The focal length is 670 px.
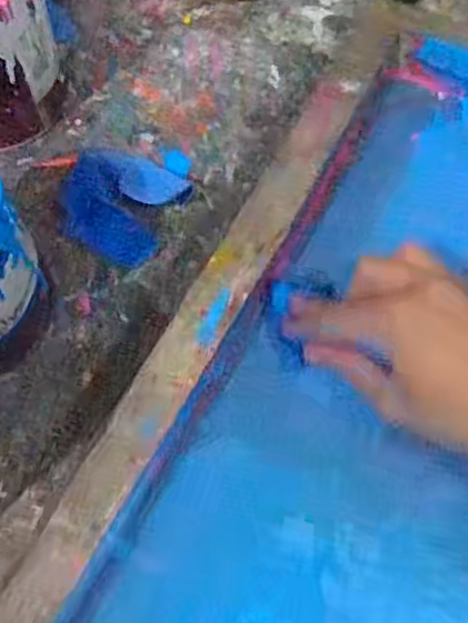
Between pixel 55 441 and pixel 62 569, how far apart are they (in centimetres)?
10.9

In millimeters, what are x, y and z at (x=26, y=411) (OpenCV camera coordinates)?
(-133, 63, 427)

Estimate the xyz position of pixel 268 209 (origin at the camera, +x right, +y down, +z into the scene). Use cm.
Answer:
(2.1, -6.4, 41.8)

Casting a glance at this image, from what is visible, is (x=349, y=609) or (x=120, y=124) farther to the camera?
(x=120, y=124)

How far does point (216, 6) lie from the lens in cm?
55.1

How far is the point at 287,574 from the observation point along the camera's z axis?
378mm

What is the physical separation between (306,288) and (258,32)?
241mm

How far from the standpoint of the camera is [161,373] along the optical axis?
370mm

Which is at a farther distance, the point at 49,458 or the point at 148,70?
the point at 148,70

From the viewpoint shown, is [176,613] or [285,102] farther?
[285,102]

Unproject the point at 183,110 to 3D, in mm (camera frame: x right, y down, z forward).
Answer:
(-39, -160, 517)

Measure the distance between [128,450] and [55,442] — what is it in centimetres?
9.2

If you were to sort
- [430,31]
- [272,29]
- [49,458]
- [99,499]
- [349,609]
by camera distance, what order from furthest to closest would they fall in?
[272,29]
[430,31]
[49,458]
[349,609]
[99,499]

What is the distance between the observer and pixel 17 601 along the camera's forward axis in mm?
323

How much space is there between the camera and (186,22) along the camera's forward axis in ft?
1.783

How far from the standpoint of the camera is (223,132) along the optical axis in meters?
0.508

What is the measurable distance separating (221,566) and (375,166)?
0.943 feet

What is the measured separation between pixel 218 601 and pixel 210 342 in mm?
132

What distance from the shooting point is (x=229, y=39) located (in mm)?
538

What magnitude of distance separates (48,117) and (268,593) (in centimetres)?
35.9

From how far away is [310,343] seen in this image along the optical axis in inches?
16.34

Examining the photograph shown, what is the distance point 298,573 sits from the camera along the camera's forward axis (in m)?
0.379

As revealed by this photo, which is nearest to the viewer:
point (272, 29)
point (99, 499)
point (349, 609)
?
point (99, 499)
